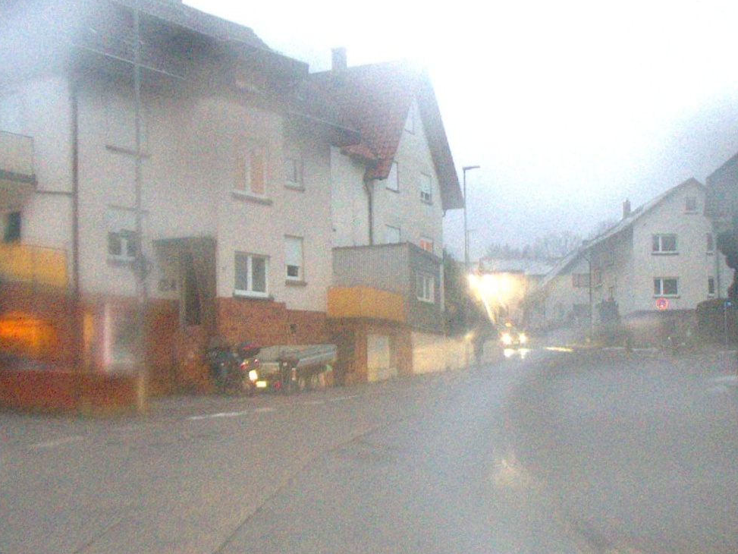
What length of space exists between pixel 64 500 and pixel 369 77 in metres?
45.7

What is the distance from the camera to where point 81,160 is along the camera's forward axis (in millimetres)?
31070

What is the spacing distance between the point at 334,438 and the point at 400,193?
37.3 m

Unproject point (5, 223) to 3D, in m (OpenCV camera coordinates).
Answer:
(-9.52, -1.33, 32.21)

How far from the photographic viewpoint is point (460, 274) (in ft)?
196

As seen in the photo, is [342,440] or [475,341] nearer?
[342,440]

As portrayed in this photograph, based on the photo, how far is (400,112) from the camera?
5298 centimetres

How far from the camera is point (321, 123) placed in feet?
126

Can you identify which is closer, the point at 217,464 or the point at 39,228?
the point at 217,464

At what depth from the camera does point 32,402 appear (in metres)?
21.7

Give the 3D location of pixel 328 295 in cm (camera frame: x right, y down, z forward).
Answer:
(-130, 57, 3934)

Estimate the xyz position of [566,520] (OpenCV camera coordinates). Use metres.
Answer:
(1.64, 1.92, 10.05)

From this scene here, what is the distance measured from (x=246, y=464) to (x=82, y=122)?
19.2 m

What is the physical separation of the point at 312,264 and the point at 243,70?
7.00m

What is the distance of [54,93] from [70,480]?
67.0 feet

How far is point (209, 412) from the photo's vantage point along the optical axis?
22.5 meters

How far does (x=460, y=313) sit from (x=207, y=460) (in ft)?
124

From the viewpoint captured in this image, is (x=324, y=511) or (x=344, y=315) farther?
(x=344, y=315)

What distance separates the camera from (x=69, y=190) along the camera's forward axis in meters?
30.8

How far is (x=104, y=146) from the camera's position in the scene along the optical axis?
3167 centimetres

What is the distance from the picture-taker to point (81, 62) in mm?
30689

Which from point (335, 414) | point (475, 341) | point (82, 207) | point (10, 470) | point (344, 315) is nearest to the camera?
point (10, 470)

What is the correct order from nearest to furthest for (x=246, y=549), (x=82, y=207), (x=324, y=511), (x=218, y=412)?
1. (x=246, y=549)
2. (x=324, y=511)
3. (x=218, y=412)
4. (x=82, y=207)
